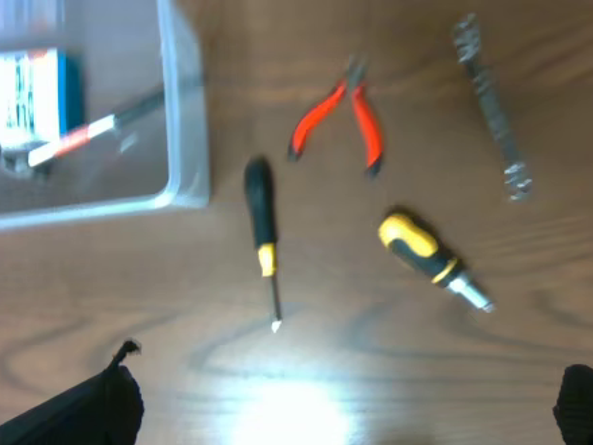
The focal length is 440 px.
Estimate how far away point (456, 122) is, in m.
0.390
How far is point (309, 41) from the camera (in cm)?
40.2
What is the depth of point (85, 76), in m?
0.413
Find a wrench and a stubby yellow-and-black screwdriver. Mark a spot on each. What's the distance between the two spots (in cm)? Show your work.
Wrench: pixel (466, 33), depth ≈ 39.3 cm
Stubby yellow-and-black screwdriver: pixel (410, 242), depth ≈ 35.9 cm
Gap across the image ≈ 19.7 cm
Depth gap = 39.3 − 35.9 = 3.4 cm
Total distance = √(gap across the image² + depth gap²) = √(19.7² + 3.4²) = 20.0 cm
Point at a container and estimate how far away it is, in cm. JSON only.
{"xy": [138, 173], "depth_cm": 40.7}
